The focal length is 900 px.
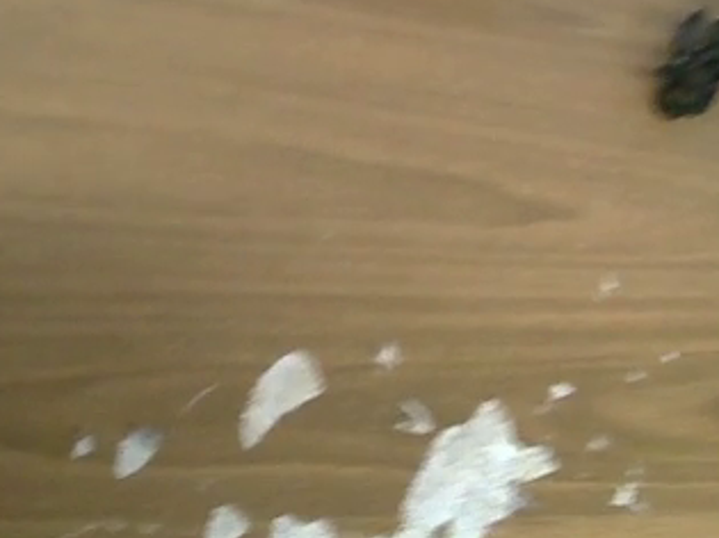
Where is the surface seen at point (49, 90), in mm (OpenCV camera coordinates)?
(-83, -48, 235)

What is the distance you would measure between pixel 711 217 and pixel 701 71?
5.1cm

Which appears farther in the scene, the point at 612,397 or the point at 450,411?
the point at 612,397

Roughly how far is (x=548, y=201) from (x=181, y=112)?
11.6 cm

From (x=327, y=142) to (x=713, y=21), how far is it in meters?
0.173

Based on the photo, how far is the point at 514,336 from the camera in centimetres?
25.9

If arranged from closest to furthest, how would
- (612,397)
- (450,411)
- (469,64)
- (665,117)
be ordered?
1. (450,411)
2. (612,397)
3. (469,64)
4. (665,117)

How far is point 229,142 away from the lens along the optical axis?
0.249m

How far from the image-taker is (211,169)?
0.244 meters

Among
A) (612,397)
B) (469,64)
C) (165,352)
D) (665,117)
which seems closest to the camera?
(165,352)

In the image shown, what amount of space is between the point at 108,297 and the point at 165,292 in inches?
0.56

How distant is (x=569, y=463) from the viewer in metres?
0.250

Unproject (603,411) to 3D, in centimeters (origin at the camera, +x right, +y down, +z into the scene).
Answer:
(7.0, 4.1, 26.1)

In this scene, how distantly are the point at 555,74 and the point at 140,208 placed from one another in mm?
152

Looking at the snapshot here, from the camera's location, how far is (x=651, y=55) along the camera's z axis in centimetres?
32.5

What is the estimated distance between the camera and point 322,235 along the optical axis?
0.249 metres

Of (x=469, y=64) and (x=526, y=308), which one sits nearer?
(x=526, y=308)

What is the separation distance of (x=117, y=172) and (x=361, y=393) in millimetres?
86

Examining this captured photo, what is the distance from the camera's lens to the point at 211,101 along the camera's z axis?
252 millimetres

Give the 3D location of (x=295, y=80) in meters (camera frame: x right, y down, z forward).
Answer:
(-0.019, -0.056, 0.265)

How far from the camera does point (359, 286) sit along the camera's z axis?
9.72 inches

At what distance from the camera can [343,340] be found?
23.9 cm

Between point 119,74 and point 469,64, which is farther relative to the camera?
point 469,64
